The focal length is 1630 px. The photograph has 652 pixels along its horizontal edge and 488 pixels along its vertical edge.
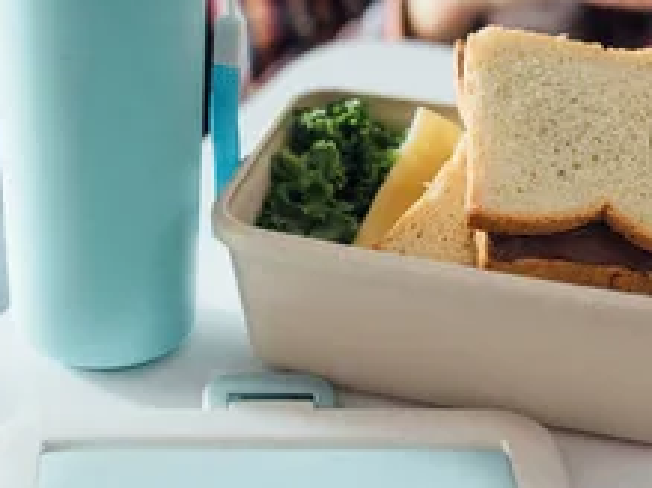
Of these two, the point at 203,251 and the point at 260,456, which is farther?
the point at 203,251

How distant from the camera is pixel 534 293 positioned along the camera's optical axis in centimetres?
61

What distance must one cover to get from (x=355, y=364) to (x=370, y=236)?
52mm

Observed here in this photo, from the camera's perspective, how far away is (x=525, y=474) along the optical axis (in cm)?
60

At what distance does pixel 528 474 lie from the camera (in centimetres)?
60

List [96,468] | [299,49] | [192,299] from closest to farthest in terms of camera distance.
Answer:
[96,468]
[192,299]
[299,49]

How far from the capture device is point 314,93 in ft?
2.39

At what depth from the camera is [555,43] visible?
0.72 meters

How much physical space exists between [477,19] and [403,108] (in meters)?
0.47

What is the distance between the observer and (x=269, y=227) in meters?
0.66

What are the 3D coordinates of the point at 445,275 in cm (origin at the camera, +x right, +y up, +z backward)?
(4, -1, -61)

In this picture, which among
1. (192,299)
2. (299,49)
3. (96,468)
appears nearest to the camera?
(96,468)

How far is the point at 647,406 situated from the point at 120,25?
0.25 m

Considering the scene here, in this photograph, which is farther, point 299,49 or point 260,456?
point 299,49

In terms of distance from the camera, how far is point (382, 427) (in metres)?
0.63

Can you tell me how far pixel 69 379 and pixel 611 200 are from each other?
0.24m

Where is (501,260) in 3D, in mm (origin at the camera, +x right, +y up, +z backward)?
(68, -6, -626)

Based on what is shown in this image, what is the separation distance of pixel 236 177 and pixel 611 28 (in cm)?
71

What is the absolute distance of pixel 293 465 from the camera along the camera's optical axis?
0.60 m

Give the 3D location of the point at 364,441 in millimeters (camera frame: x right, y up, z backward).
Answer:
(15, -74, -616)

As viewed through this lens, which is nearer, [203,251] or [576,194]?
[576,194]

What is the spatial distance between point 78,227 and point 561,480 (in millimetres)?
217

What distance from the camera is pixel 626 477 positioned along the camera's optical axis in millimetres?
634
